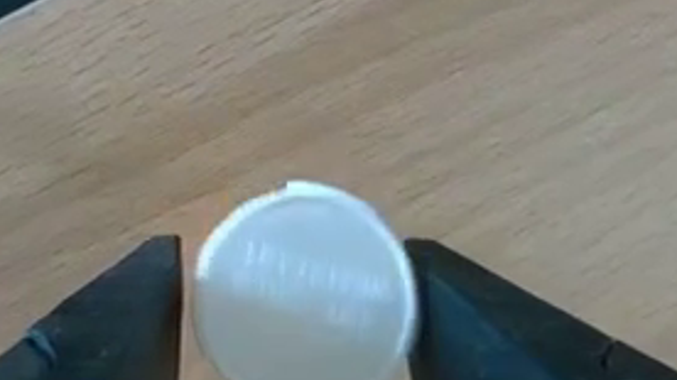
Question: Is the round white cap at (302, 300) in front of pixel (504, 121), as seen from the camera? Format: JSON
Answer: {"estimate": true}

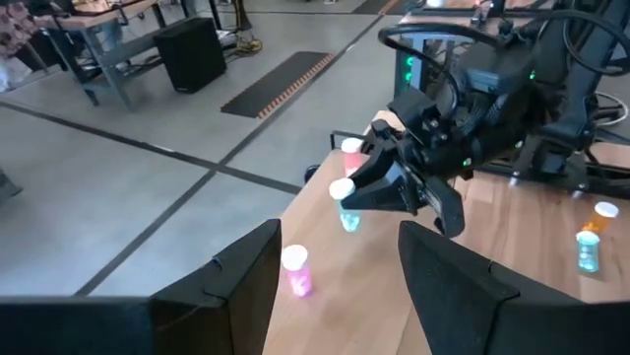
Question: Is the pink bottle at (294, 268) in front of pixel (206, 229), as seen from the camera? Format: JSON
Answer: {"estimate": true}

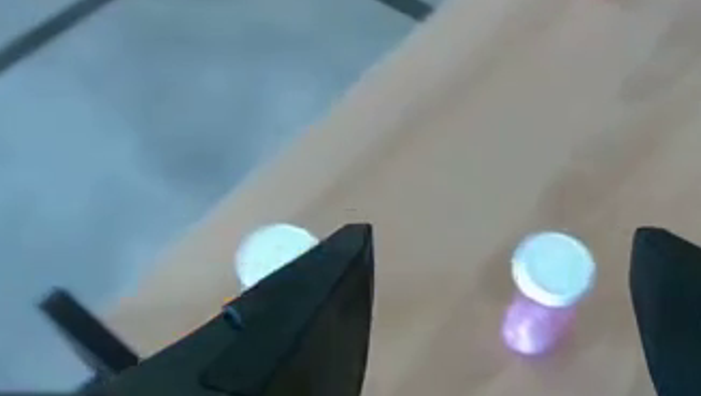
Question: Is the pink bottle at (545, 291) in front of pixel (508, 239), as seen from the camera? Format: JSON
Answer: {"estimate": true}

